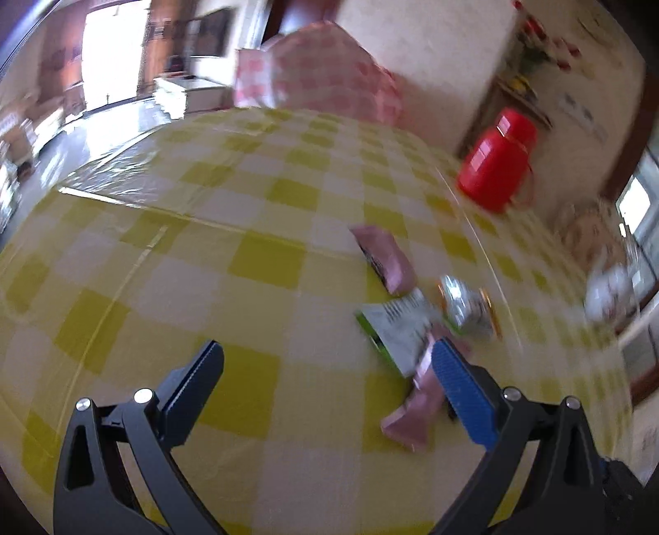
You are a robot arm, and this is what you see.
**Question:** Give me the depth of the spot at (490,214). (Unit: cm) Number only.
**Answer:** 46.0

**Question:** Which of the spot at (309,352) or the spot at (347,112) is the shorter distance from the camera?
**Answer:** spot at (309,352)

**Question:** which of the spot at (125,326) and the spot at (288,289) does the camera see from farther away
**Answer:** spot at (288,289)

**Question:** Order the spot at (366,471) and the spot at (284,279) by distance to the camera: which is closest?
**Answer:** spot at (366,471)

